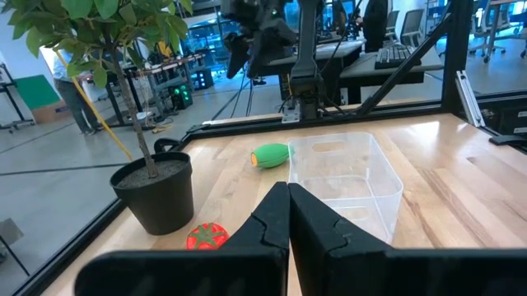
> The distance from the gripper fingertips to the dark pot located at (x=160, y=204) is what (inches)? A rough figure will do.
13 inches.
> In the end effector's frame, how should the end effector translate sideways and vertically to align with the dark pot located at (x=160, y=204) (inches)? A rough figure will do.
Left: 6 inches and down: 6 inches.
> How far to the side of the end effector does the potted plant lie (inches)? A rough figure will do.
Left: 9 inches.
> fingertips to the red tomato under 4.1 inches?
No.
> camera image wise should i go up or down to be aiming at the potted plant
Up.
